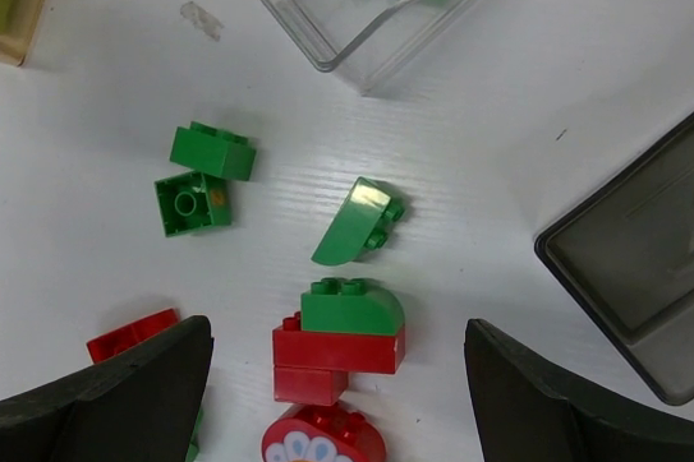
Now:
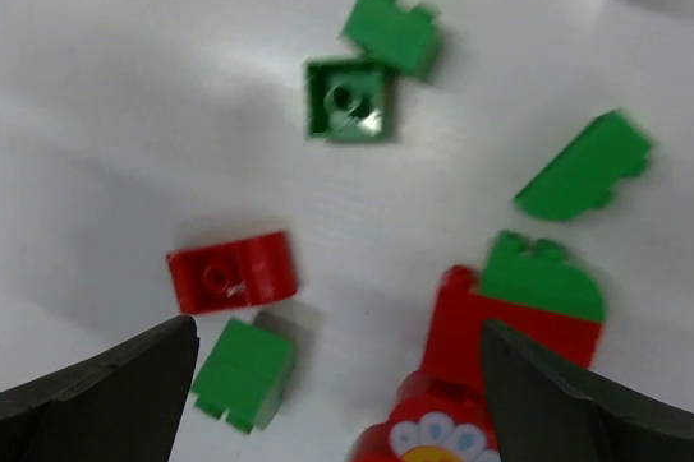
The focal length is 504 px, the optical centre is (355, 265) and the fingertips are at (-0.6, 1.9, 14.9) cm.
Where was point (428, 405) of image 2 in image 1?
[287, 426]
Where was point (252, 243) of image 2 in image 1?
[151, 320]
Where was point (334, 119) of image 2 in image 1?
[183, 219]
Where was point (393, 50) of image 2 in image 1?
[205, 164]
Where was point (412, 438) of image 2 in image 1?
[282, 456]
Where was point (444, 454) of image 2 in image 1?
out of view
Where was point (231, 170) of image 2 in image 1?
[124, 268]
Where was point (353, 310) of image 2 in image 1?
[237, 363]
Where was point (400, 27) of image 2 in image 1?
[208, 148]
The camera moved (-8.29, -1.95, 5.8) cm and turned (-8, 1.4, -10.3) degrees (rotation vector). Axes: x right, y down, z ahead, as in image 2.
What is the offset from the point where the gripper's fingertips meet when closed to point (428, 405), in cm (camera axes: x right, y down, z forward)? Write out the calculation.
In image 1: (287, 426)
Lens distortion: small
With the camera's turn undone = (287, 426) rotated by (8, -1.4, 10.3) degrees = (256, 337)
Shift in x = 256 - 428 = -172 px
Pixels from centre = 256 - 355 = -99 px
Depth = (focal length * move right - pixels from centre * move ahead) / shift = (504 * (-8.29) - (-99) * 5.8) / (-172) = (-4178.16 - (-574.2)) / (-172) = -3603.96 / (-172) = 21.0 cm
Right of the camera = (x - centre x) * depth / focal length = (428 - 355) * 21.0 / 504 = 3.0 cm
Down from the camera = (y - centre y) * depth / focal length = (405 - 265) * 21.0 / 504 = 5.8 cm
From the fingertips = (right, down, depth) - fingertips = (3.0, 5.8, 21.0) - (-0.6, 1.9, 14.9) = (3.6, 3.9, 6.1) cm
Would closing now pinch that exact spot? no
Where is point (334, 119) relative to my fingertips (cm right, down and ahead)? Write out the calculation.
In image 1: (183, 219)
Lens distortion: small
With the camera's turn undone = (183, 219) rotated by (8, -1.4, 10.3) degrees = (182, 114)
Shift in x = 182 - 334 = -152 px
Pixels from centre = 182 - 355 = -173 px
Depth = (focal length * move right - pixels from centre * move ahead) / shift = (504 * (-8.29) - (-173) * 5.8) / (-152) = (-4178.16 - (-1003.4)) / (-152) = -3174.76 / (-152) = 20.9 cm
Right of the camera = (x - centre x) * depth / focal length = (334 - 355) * 20.9 / 504 = -0.9 cm
Down from the camera = (y - centre y) * depth / focal length = (119 - 265) * 20.9 / 504 = -6.1 cm
From the fingertips = (right, down, depth) - fingertips = (-0.9, -6.1, 20.9) - (-0.6, 1.9, 14.9) = (-0.3, -8.0, 6.0) cm
Would closing now pinch that exact spot? no
